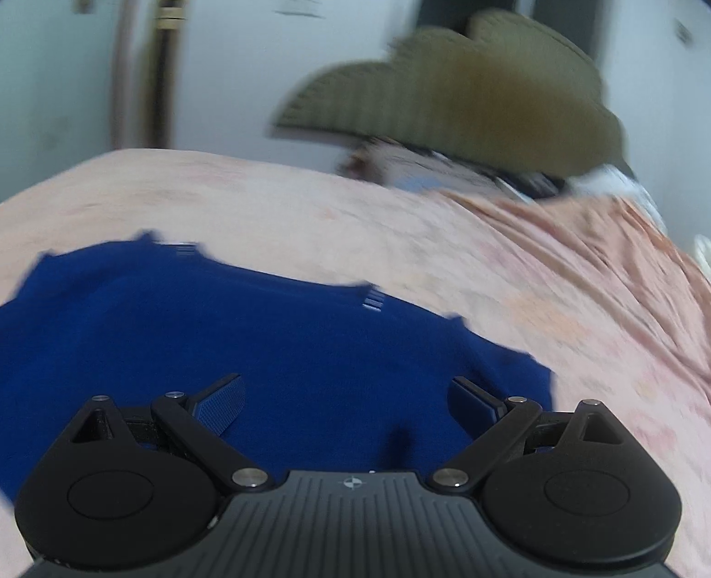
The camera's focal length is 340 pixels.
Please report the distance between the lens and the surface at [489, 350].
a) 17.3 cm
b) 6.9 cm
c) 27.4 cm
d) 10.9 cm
c)
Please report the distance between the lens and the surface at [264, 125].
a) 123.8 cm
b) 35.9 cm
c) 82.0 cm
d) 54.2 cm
a)
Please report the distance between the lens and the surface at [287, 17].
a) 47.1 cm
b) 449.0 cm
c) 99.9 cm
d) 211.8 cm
c)
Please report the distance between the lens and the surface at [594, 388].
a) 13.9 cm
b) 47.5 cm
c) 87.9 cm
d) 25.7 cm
d)
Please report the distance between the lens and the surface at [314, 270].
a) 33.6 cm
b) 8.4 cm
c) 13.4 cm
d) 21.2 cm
a)
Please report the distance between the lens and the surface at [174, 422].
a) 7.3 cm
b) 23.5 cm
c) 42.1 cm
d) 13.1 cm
a)
